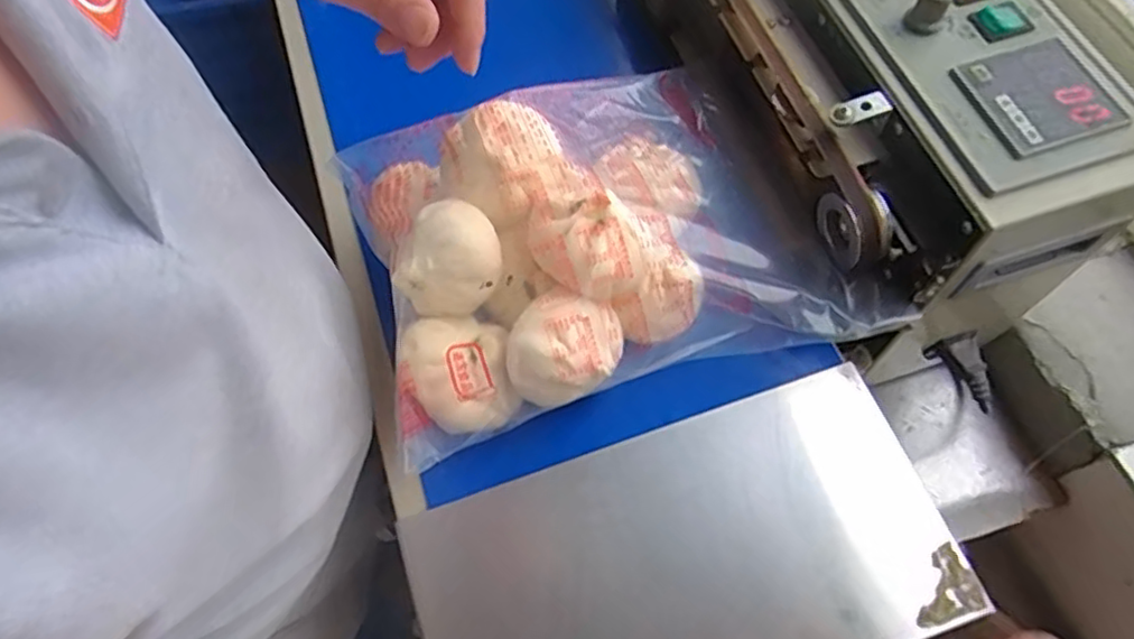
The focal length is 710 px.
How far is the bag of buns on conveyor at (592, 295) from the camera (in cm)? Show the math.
Edge pixels: (410, 469), (920, 312)
Real size ≈ 33.9 cm
Size in pixels = √((920 - 410)² + (469 - 312)²) = 534 px
Depth = focal length · real size / size in pixels = 710 · 33.9 / 534 = 45.1 cm
